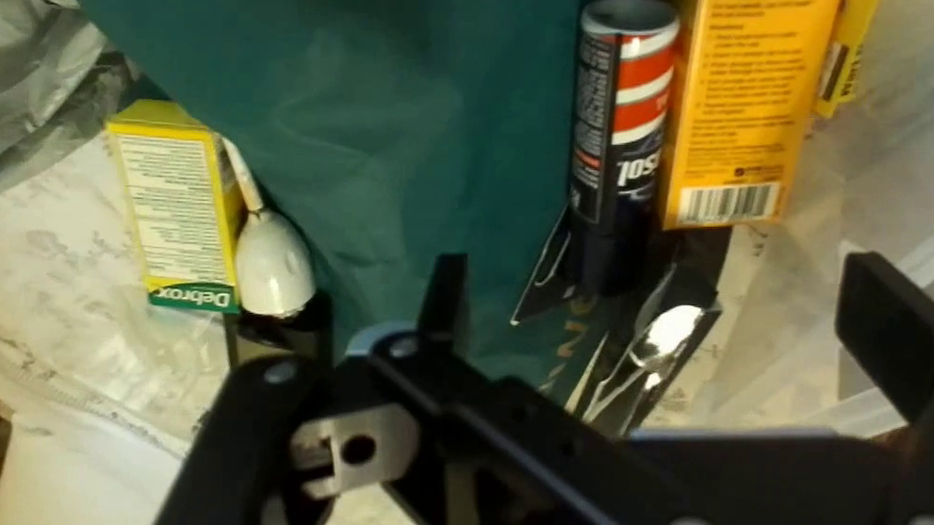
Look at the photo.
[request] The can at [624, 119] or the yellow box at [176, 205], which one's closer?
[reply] can
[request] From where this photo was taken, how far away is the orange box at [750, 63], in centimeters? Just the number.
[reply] 24.7
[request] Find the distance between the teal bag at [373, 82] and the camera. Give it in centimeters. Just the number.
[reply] 20.9
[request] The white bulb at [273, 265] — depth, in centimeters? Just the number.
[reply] 32.5
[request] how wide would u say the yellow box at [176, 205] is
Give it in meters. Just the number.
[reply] 0.052
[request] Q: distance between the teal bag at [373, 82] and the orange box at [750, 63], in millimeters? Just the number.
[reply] 132
